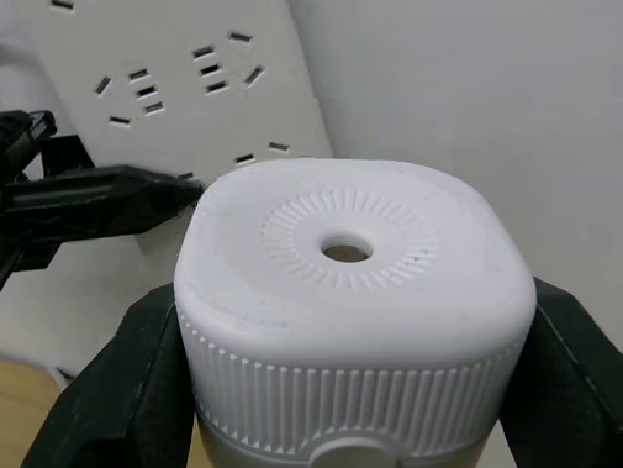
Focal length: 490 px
From the lens, point (119,73) is about 18.8 centimetres away.
Along the camera's viewing axis, point (390,263) is 7.7 centimetres out.
Looking at point (258,261) and point (8,96), the one further back is point (8,96).
The scene depth at point (432,403) is 6.7 centimetres.
